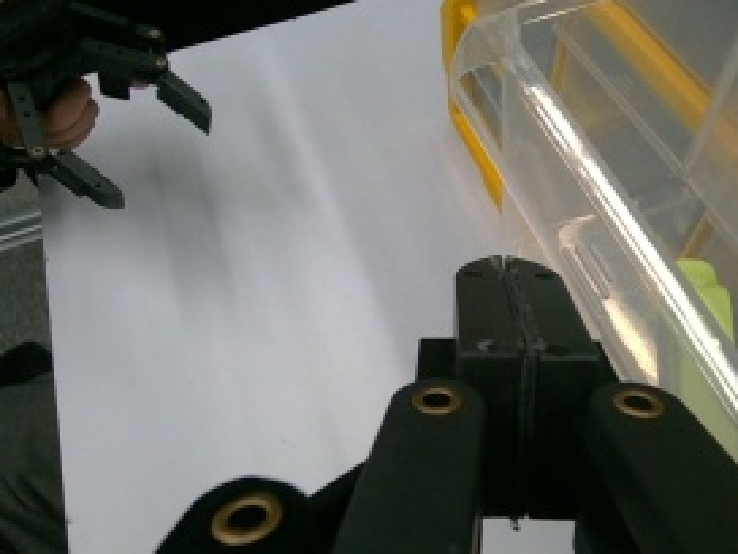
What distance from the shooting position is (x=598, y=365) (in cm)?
7.8

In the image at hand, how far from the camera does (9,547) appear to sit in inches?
18.39

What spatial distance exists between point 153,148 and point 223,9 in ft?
1.216

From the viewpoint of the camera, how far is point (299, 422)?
0.384m

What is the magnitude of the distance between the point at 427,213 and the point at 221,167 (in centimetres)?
18.1

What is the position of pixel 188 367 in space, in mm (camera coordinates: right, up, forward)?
(-119, -61, 416)

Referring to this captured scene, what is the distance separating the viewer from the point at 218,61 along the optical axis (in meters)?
0.580

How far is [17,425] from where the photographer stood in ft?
1.703

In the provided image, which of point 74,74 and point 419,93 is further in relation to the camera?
point 419,93

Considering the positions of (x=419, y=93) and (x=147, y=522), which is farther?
(x=419, y=93)

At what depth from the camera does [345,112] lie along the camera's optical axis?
20.71 inches

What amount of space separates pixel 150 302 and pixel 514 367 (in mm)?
409

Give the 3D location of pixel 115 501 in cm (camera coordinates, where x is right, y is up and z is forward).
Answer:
(-14.9, -13.3, 37.6)

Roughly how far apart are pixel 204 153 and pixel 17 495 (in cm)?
30.2

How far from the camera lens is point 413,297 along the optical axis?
0.420m

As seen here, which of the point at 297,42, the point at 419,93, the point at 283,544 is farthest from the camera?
the point at 297,42

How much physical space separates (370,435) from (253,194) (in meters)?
0.224

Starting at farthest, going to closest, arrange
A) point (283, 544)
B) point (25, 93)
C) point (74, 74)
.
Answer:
point (74, 74) > point (25, 93) > point (283, 544)

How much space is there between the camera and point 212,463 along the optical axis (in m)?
0.379

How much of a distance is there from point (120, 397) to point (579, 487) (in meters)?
0.387

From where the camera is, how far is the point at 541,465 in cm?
8.0

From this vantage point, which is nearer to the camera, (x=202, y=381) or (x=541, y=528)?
(x=541, y=528)

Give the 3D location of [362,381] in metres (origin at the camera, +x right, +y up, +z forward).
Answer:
(-0.003, -0.068, 0.392)
